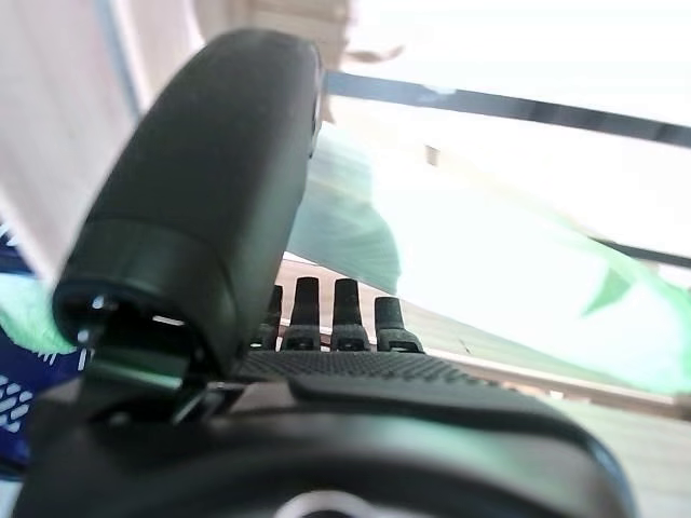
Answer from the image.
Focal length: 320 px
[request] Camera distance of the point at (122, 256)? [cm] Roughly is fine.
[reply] 5 cm
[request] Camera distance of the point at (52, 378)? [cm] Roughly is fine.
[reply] 55 cm
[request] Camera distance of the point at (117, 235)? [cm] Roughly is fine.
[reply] 5 cm
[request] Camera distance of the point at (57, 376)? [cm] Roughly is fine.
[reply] 56 cm
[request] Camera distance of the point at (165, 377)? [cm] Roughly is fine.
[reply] 5 cm
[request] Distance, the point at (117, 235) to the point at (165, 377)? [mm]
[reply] 24 mm
